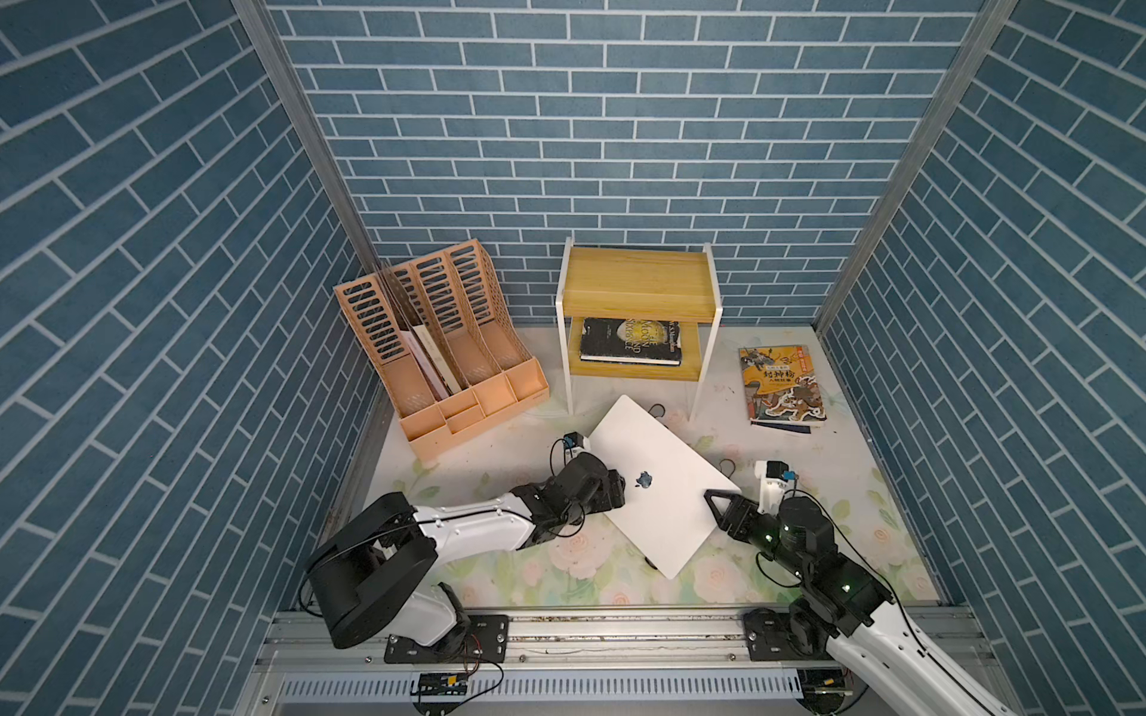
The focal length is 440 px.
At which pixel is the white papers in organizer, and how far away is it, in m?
(441, 379), 0.927 m
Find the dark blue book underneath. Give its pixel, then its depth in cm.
(785, 426), 102.2 cm
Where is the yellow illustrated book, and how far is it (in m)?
(781, 383), 1.085 m
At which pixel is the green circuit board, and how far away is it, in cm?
(425, 685), 73.1 cm
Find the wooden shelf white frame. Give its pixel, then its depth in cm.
(680, 286), 84.2 cm
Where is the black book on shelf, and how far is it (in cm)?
(603, 340), 96.1 cm
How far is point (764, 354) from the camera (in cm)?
115.0
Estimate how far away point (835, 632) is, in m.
0.63
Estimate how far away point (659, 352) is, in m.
0.94
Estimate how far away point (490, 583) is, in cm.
81.3
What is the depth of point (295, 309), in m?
0.83
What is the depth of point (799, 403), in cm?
104.2
